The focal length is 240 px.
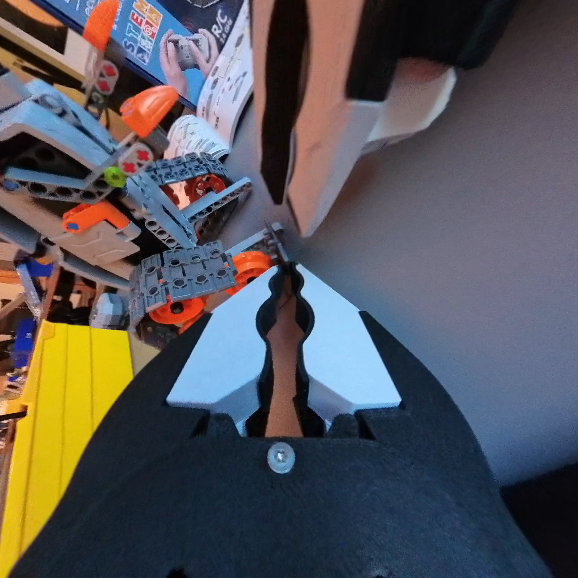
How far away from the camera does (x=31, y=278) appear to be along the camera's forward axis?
5.918 ft

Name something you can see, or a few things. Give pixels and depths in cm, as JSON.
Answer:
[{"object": "wheel", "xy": [250, 265], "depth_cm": 15.1}, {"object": "grey table", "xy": [469, 281], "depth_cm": 10.3}, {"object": "track", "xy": [187, 275], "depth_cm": 13.3}, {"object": "blue toy box", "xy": [175, 47], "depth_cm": 27.1}]

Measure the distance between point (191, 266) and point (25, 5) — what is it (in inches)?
15.22

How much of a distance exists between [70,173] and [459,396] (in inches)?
7.33

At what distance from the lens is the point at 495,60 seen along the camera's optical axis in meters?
0.11

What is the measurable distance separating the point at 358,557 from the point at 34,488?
33.4 cm

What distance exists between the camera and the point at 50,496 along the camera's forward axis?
224 millimetres

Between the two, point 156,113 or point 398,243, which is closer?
point 156,113

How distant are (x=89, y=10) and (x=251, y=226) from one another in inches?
10.10

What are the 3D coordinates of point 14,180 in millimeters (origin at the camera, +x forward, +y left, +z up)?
(91, 104, 41)

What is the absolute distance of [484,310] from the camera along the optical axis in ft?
0.32

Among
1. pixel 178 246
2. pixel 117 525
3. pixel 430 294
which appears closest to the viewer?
pixel 117 525

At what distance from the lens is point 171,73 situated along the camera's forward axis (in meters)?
0.28

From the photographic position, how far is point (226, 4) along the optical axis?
267mm

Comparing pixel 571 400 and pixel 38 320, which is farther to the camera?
pixel 38 320

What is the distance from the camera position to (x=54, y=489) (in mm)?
229

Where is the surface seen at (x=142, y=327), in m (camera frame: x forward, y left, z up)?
(0.141, 0.085, -0.022)

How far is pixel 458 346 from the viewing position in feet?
0.34
